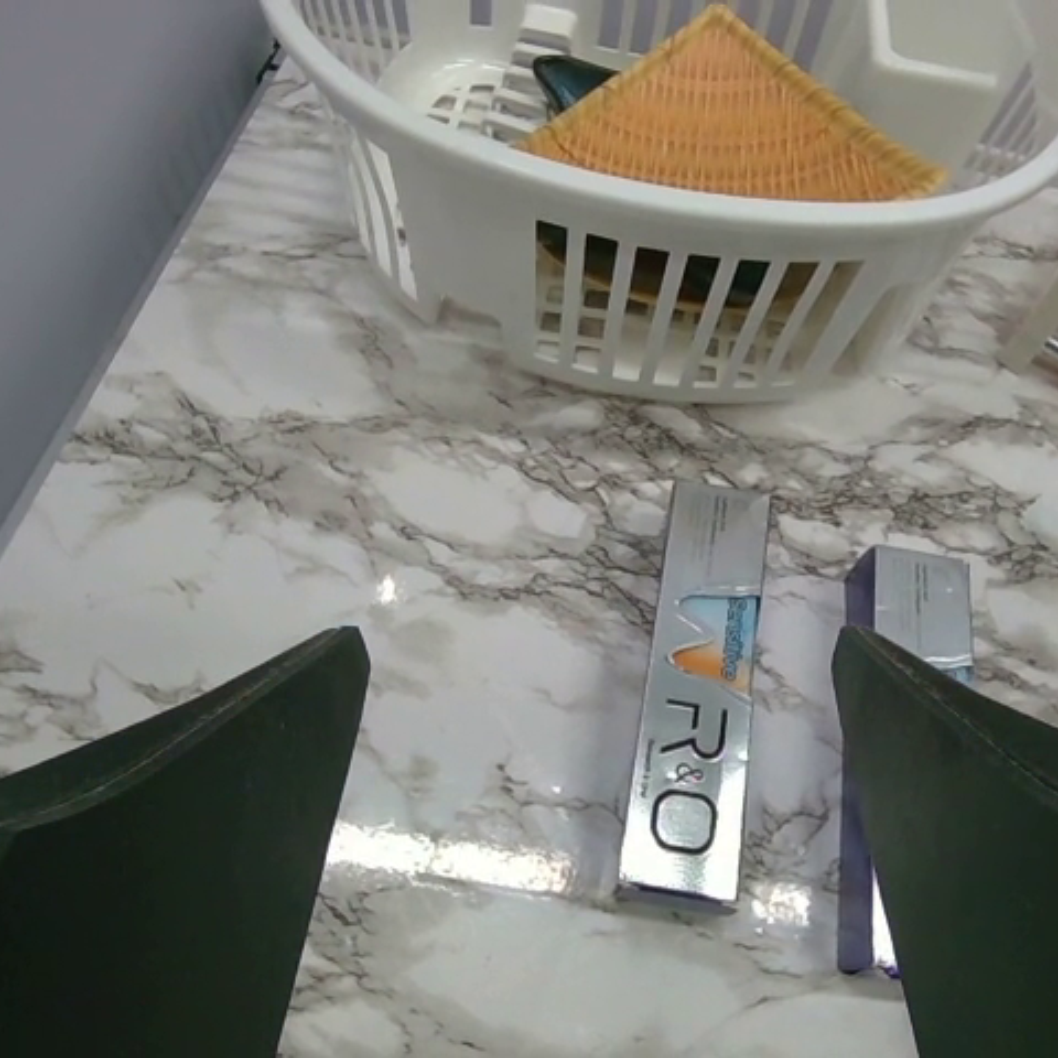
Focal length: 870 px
will need to grip the silver toothpaste carton @ (x=682, y=838), how wide is it
Give it in cm.

~4.4 centimetres

Tell me the actual length of the silver toothpaste carton @ (x=682, y=838). Give it in cm.

~18.5 centimetres

